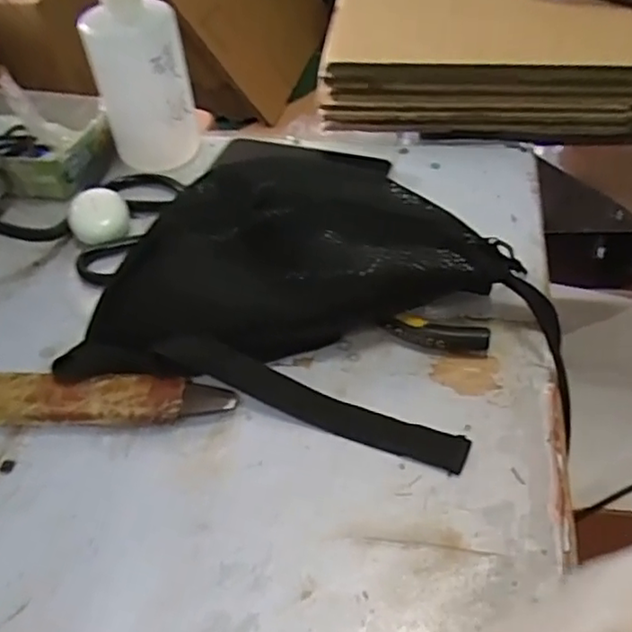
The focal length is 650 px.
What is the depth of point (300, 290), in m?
0.38
